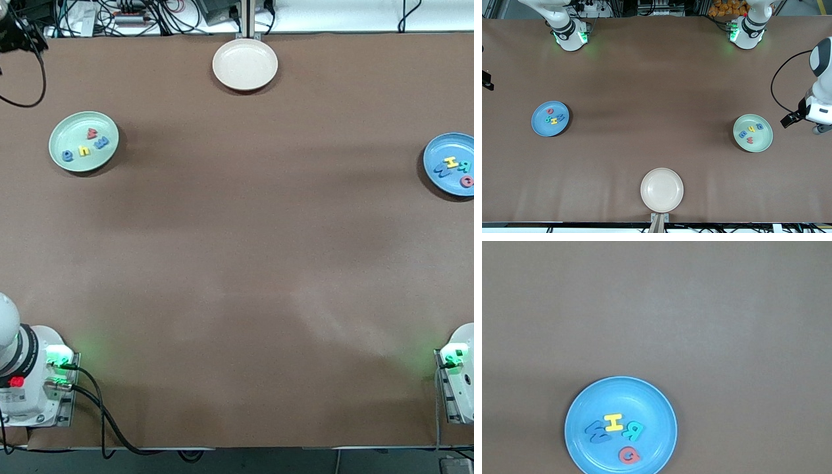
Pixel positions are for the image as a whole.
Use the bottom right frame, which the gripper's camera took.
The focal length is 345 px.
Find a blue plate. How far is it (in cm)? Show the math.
Position in the image: (586, 453)
Edge pixels: (564, 431), (676, 431)
Size in pixels = 676 − 564 = 112 px
Physical size ≈ 19.8 cm
Distance from the camera = focal length × physical size ÷ size in pixels = 345 × 19.8 ÷ 112 = 61.0 cm
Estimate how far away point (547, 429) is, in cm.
62.2
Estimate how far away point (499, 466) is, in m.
0.631
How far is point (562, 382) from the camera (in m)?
0.610
